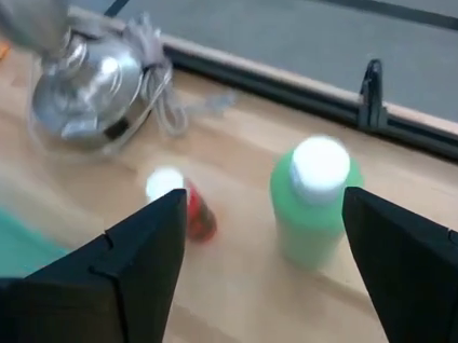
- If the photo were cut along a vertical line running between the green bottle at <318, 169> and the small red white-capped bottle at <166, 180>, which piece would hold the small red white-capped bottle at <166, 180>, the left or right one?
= left
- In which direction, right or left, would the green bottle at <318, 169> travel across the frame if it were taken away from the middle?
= right
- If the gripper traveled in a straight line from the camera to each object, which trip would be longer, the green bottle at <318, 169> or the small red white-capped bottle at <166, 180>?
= the small red white-capped bottle
